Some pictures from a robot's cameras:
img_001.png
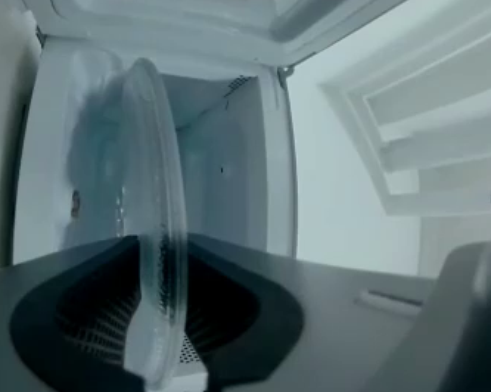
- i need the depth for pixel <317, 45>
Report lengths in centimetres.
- 16.7 centimetres
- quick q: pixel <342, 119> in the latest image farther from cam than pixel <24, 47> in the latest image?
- yes
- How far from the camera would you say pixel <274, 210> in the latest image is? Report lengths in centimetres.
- 21.4 centimetres
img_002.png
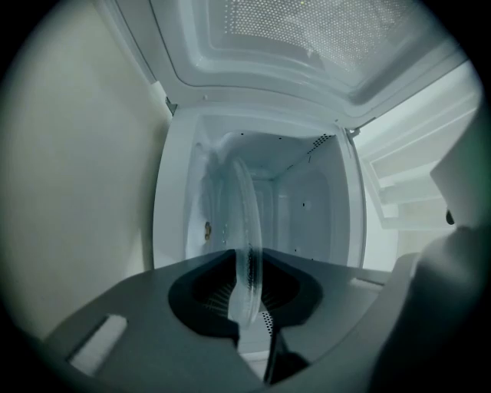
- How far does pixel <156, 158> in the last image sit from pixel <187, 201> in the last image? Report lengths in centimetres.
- 6.5 centimetres
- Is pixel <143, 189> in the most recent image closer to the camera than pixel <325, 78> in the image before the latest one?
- yes
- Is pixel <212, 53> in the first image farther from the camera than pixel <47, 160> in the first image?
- yes
